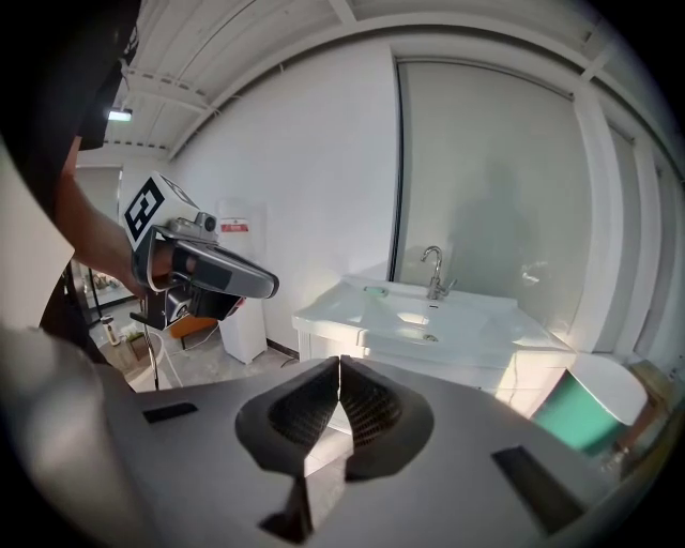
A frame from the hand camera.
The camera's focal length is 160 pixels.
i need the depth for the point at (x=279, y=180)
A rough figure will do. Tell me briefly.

It's about 0.98 metres away.

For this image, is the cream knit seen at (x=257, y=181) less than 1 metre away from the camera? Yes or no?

I can't find the cream knit in this picture.

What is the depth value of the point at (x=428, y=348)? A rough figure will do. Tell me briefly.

Close to 0.36 metres.

